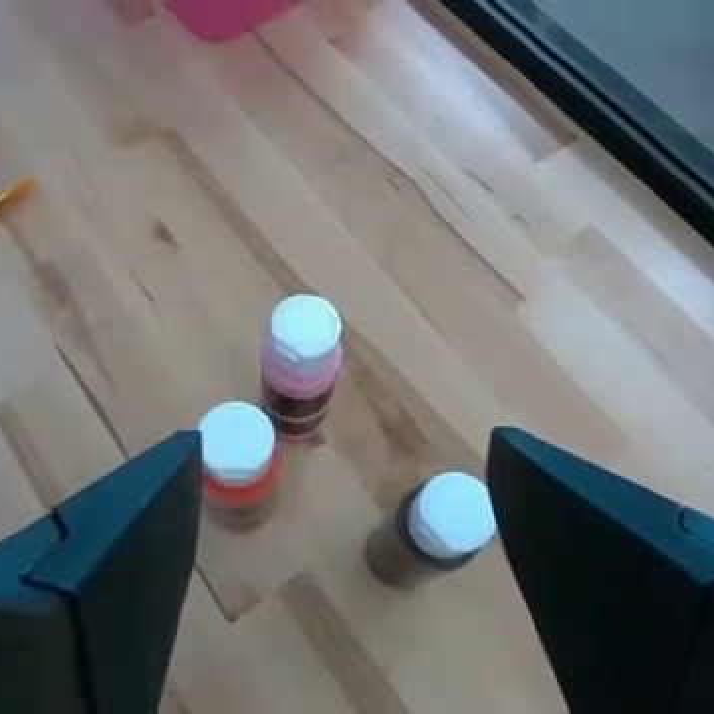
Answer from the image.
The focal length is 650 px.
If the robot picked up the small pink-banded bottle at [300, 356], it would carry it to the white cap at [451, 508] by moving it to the right in the frame.
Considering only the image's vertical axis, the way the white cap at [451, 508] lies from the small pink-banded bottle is down.
